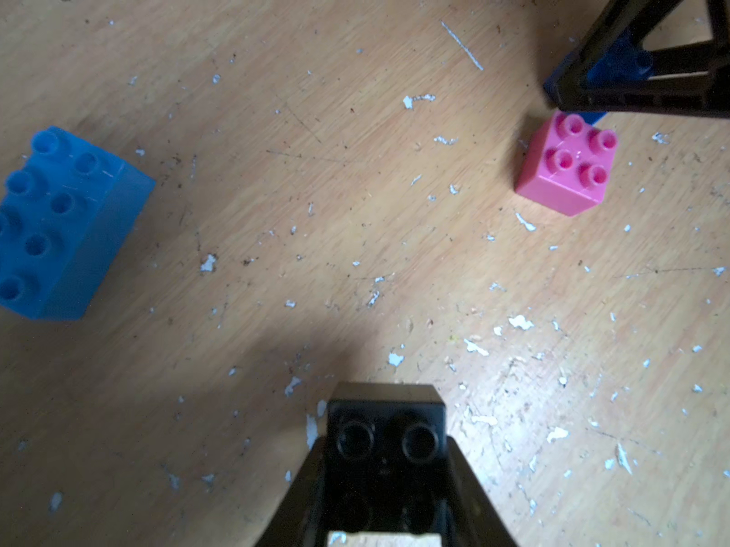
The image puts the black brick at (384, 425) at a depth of 3.2 inches.
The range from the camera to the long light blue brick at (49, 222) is 4.5 inches.
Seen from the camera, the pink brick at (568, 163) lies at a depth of 5.1 inches.
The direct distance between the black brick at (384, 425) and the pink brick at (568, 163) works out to 4.9 inches.
